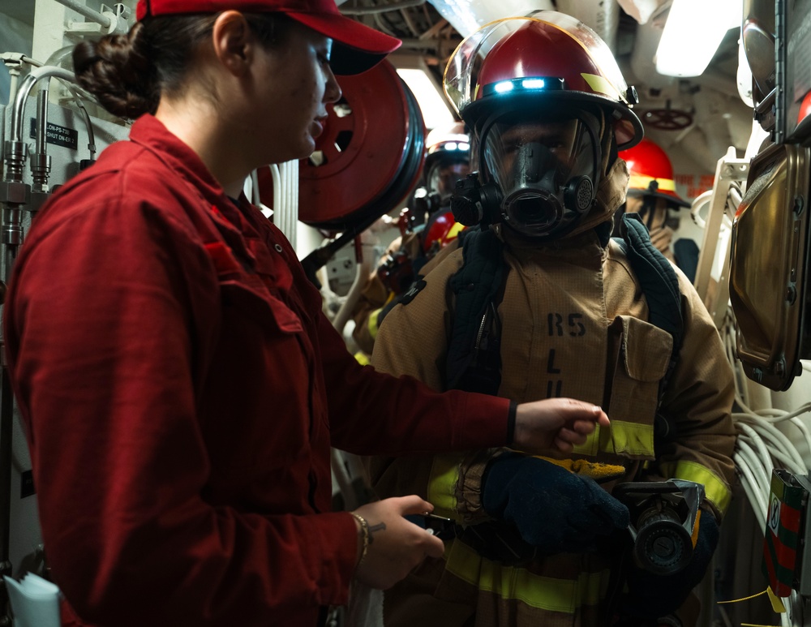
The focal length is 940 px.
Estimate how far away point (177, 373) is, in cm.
90.9
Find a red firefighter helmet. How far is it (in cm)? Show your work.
Pixel: (538, 72)
Opposite edges: (449, 61), (632, 88)
Apparent size = sqrt((632 - 449)**2 + (88 - 61)**2) = 185 px
Actual size ~ 29.1 cm
Distance from the camera = focal length * actual size / apparent size = 940 * 29.1 / 185 = 147.9 cm
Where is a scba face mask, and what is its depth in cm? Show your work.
Pixel: (543, 170)
Opposite edges: (537, 113), (548, 238)
Apparent size = sqrt((548 - 537)**2 + (238 - 113)**2) = 125 px
Actual size ~ 19.1 cm
Distance from the camera = focal length * actual size / apparent size = 940 * 19.1 / 125 = 143.6 cm
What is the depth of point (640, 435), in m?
1.417
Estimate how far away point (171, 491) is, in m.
0.906
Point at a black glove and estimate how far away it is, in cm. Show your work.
Pixel: (550, 504)
Opposite edges: (483, 478), (626, 527)
Apparent size = sqrt((626 - 483)**2 + (527 - 478)**2) = 151 px
Actual size ~ 20.1 cm
Distance from the camera = focal length * actual size / apparent size = 940 * 20.1 / 151 = 125.1 cm
